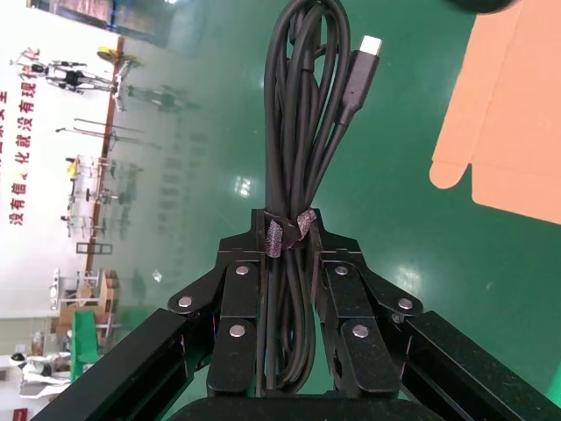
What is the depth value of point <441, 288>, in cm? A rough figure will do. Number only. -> 53
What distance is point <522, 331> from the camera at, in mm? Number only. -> 439
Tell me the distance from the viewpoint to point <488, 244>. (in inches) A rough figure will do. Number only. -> 19
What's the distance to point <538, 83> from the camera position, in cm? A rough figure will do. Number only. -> 45
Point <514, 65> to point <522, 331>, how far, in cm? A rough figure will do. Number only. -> 31
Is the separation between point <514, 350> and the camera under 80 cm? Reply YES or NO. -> YES.
